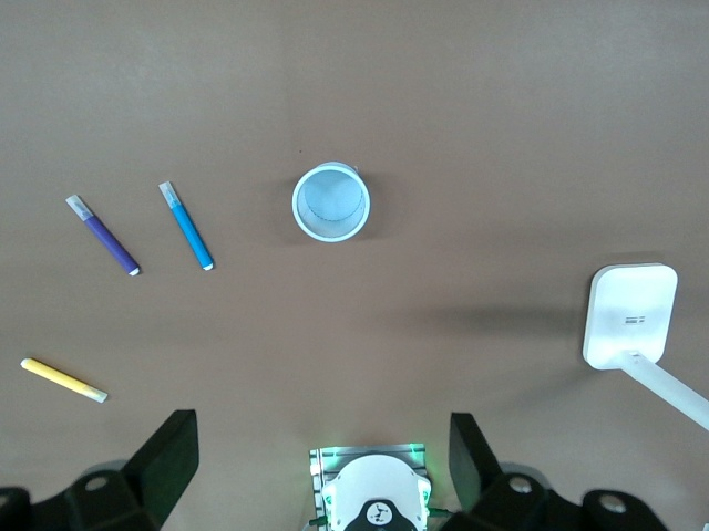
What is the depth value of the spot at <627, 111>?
0.561 metres.
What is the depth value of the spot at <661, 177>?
0.589 metres.
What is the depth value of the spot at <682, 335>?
0.667 metres.
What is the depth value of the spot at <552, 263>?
0.628 metres.
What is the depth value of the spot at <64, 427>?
0.709 metres.
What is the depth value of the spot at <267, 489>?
0.755 metres.
